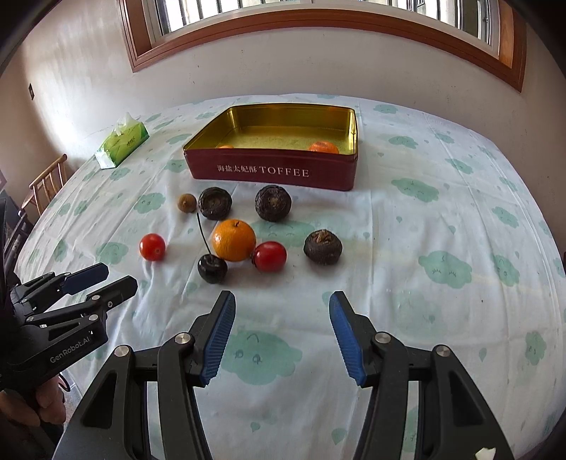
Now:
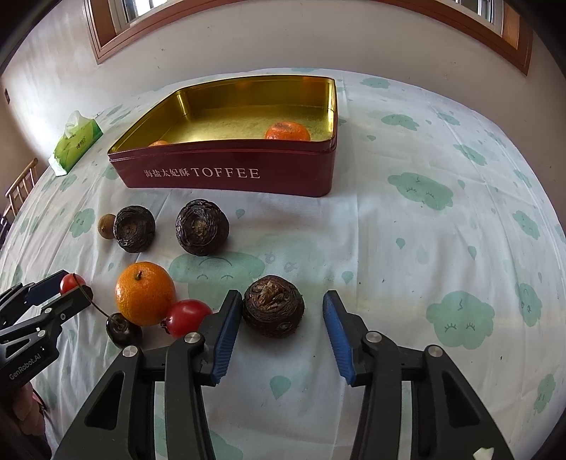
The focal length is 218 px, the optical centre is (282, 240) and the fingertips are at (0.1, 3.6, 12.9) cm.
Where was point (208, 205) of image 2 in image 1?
[280, 188]
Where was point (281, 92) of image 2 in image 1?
[313, 117]
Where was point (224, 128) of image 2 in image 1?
[272, 142]
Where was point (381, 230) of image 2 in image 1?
[386, 211]
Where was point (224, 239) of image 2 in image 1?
[287, 212]
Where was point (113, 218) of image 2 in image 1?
[192, 196]
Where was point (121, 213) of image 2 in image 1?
[207, 191]
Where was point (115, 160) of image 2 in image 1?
[189, 156]
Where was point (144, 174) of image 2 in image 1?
[216, 169]
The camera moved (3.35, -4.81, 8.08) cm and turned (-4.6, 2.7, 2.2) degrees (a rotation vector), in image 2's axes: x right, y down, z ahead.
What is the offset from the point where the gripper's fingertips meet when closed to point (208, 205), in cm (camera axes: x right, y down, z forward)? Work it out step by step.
Match in image 1: (280, 188)
Lens distortion: small
Without the rotation = (280, 188) rotated by (4.6, -2.7, -2.2) degrees = (267, 169)
Shift in x = 267 − 208 = 59 px
Pixels from centre = 267 − 282 = -15 px
Depth = (focal length × move right − pixels from centre × move ahead) ÷ shift = (218 × 3.35 − (-15) × 8.08) ÷ 59 = (730.3 − (-121.2)) ÷ 59 = 851.5 ÷ 59 = 14.4 cm
Right of the camera ≈ -5.1 cm
Down from the camera ≈ -2.4 cm
Offset = (right, down, depth) − fingertips = (-5.1, -2.4, 14.4) − (0.1, 3.6, 12.9) = (-5.2, -6.0, 1.5) cm
Between the fingers? no
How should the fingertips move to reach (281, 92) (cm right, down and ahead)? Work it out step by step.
Match in image 1: (313, 117)
Lens distortion: too large to triangulate
Depth by eye ≈ 25.0 cm
Right of the camera ≈ -0.2 cm
Down from the camera ≈ -20.3 cm
Offset = (right, down, depth) − fingertips = (-0.2, -20.3, 25.0) − (0.1, 3.6, 12.9) = (-0.3, -23.9, 12.1) cm
Between the fingers? no
